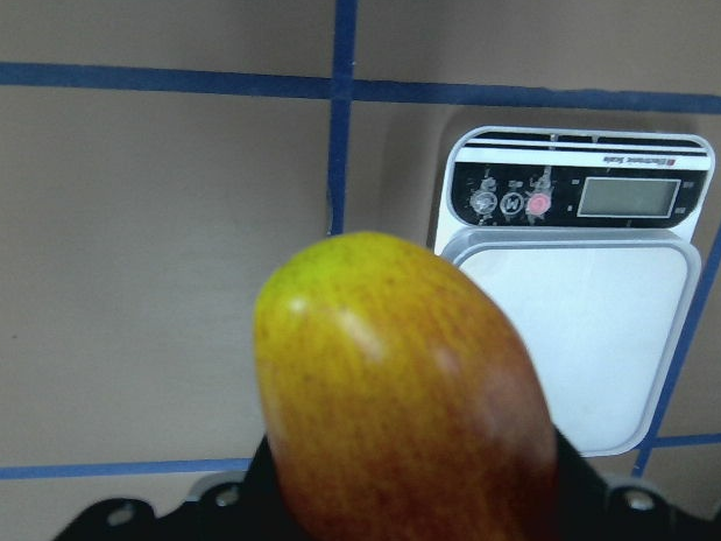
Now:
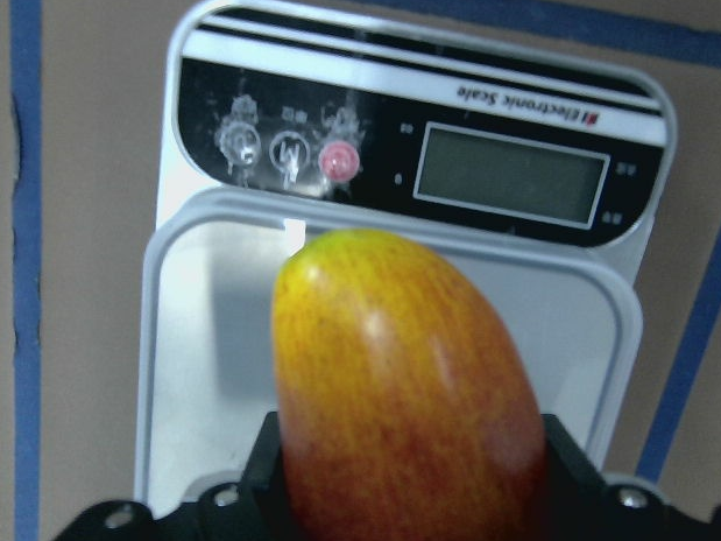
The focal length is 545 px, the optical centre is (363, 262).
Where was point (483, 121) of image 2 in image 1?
[616, 172]
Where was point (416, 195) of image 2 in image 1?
[579, 215]
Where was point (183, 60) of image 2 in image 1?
[455, 163]
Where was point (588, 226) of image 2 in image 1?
[668, 216]
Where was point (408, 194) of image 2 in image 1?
[574, 215]
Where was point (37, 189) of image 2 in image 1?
hidden
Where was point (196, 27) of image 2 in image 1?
[463, 145]
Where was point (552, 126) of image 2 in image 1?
[652, 169]
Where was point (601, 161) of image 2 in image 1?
[675, 182]
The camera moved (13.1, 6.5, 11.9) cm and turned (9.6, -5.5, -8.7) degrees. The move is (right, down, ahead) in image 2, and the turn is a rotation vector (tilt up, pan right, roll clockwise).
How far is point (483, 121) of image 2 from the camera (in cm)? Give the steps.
In image 1: (616, 172)
Lens distortion: small
With the camera's turn undone = (616, 172) rotated by (-9.6, 5.5, 8.7) degrees = (685, 307)
Shift in x = 685 - 483 = 202 px
Pixels from centre = 685 - 363 = 322 px
Depth = (focal length × move right - pixels from centre × move ahead) / shift = (545 × 13.1 - 322 × 11.9) / 202 = (7139.5 - 3831.8) / 202 = 3307.7 / 202 = 16.4 cm
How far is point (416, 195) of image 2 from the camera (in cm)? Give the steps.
In image 1: (579, 215)
Lens distortion: small
With the camera's turn undone = (579, 215) rotated by (-9.6, 5.5, 8.7) degrees = (641, 345)
Shift in x = 641 - 416 = 225 px
Pixels from centre = 641 - 363 = 278 px
Depth = (focal length × move right - pixels from centre × move ahead) / shift = (545 × 13.1 - 278 × 11.9) / 225 = (7139.5 - 3308.2) / 225 = 3831.3 / 225 = 17.0 cm
